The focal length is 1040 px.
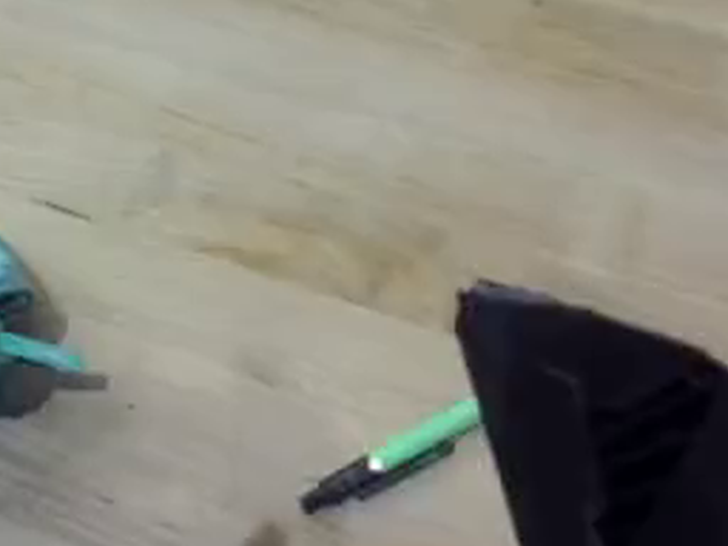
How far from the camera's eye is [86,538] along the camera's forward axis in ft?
1.343

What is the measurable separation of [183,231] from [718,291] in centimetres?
22.7

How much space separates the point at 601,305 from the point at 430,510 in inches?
4.42

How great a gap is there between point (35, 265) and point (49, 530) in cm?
12.0

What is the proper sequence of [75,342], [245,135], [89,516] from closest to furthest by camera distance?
[89,516] → [75,342] → [245,135]

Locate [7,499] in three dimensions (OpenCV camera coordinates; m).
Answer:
(-0.147, 0.093, 0.415)

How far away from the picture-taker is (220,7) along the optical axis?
1.692 feet

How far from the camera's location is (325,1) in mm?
515

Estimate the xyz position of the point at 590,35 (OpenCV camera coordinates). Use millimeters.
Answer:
(104, -112, 505)

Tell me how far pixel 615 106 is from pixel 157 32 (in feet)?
0.725

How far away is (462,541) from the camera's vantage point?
41.0cm

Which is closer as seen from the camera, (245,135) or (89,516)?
(89,516)

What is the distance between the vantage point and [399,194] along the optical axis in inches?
18.53

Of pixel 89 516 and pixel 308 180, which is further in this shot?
pixel 308 180

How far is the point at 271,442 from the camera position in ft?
1.396

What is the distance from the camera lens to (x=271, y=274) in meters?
0.455

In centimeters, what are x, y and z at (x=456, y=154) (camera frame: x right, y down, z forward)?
(4.0, -5.4, 47.9)

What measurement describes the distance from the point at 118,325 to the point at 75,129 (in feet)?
0.347

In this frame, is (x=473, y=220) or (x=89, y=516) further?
(x=473, y=220)

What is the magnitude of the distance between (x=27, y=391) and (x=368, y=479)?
15.0cm

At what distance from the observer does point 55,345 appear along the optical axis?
443 millimetres

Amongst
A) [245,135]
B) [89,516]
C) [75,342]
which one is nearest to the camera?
[89,516]

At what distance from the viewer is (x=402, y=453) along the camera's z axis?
41.4 cm
